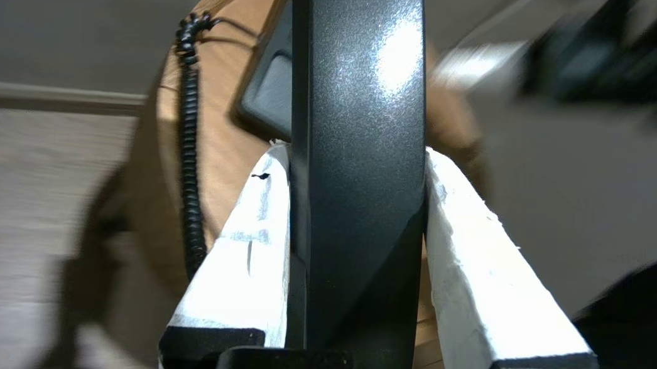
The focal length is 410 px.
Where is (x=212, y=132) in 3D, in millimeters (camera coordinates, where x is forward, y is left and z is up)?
(339, 96, 44)

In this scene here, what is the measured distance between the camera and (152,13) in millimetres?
594

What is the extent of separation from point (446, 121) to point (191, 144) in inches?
13.47

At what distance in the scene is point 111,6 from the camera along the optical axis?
562 millimetres

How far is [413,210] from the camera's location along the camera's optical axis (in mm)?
116

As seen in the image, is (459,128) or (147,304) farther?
(147,304)

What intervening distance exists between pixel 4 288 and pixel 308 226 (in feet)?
2.745

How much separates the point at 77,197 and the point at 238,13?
24.08 inches

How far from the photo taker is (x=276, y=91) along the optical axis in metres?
0.354

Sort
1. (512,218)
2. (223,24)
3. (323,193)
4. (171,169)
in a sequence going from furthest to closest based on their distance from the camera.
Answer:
(512,218)
(223,24)
(171,169)
(323,193)

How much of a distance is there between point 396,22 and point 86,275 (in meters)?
0.853

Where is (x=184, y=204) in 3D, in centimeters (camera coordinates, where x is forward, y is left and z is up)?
(29.9, 10.6, -1.5)

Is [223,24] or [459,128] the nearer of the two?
[223,24]

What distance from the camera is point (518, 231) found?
1.044 m

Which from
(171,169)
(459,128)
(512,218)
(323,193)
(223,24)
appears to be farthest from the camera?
(512,218)

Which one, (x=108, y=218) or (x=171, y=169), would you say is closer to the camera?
(x=171, y=169)

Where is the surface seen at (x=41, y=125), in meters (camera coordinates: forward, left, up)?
(0.780, 0.564, 0.116)

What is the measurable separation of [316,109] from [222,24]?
30.3 centimetres

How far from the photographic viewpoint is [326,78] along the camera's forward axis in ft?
0.373

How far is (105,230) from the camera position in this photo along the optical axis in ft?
2.661

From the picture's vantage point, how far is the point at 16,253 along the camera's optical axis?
72.3cm

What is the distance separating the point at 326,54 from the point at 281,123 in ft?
0.803

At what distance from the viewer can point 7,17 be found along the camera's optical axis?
0.536 meters
